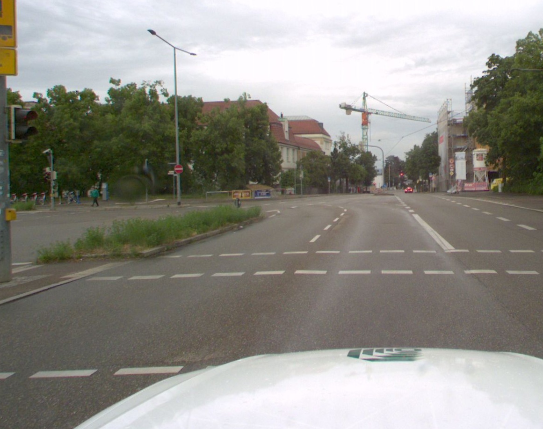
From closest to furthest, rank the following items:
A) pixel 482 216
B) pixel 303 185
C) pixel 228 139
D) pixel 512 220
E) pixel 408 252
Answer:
pixel 408 252 < pixel 512 220 < pixel 482 216 < pixel 228 139 < pixel 303 185

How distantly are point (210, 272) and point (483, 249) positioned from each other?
5565mm

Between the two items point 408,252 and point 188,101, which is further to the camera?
point 188,101

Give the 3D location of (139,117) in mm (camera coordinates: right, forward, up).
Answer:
(-13979, 54697, 10819)

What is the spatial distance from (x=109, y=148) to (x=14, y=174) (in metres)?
9.06

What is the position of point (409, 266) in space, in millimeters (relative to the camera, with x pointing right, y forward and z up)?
(2425, 7682, -911)

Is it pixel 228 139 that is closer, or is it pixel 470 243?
pixel 470 243

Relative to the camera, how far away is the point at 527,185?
3731 cm

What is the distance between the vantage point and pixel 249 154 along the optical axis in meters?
60.7

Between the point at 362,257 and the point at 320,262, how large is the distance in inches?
37.3

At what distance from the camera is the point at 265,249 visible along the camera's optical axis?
10.9 m

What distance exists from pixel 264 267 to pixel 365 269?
178 centimetres

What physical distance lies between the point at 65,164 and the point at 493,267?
5457 cm

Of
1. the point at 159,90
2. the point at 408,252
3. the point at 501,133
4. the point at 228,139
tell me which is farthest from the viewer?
the point at 159,90

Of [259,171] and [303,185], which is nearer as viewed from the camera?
[259,171]

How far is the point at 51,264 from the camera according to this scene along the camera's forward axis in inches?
429

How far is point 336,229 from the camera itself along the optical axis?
14.2 meters

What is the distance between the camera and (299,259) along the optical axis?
8937mm

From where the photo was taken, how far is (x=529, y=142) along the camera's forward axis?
3405 centimetres

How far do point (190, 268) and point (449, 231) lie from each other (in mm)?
7371

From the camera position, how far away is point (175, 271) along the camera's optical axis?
8897 millimetres

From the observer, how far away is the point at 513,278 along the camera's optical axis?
640cm

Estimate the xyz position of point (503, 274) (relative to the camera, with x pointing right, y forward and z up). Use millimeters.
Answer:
(3638, 6610, -970)
